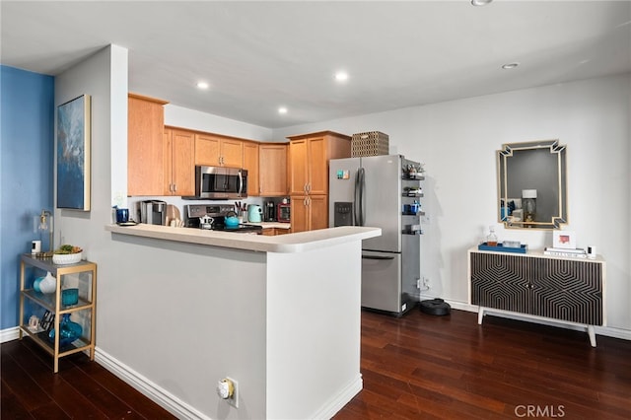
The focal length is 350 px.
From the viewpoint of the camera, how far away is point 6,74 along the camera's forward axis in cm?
304

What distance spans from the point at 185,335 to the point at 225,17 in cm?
199

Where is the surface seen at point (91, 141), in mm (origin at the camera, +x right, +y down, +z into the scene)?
(-1834, -560, 2826)

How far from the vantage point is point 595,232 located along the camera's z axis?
3395 millimetres

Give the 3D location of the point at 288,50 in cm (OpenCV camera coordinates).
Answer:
(-21, -125, 272)

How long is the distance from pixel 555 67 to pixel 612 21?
0.82m

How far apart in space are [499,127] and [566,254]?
59.4 inches

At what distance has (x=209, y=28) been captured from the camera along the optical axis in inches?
92.9

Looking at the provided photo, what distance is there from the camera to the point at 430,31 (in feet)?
7.91

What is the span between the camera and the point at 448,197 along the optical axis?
4.21m

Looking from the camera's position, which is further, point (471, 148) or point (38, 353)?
point (471, 148)

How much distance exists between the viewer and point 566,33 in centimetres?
244

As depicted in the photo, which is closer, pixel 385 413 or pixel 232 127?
pixel 385 413

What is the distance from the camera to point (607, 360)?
284cm

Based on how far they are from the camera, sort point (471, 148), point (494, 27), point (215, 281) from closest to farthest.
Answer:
1. point (215, 281)
2. point (494, 27)
3. point (471, 148)

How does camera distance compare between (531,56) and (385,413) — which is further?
(531,56)

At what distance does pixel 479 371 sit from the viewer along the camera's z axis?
8.63 ft

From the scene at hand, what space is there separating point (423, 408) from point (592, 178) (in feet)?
9.36

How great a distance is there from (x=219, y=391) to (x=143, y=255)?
107 cm

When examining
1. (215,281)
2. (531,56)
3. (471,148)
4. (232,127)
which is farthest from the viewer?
(232,127)

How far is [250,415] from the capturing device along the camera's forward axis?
5.58 feet

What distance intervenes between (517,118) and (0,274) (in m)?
5.29

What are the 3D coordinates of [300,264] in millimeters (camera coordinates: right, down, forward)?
(-80, 287, 1814)
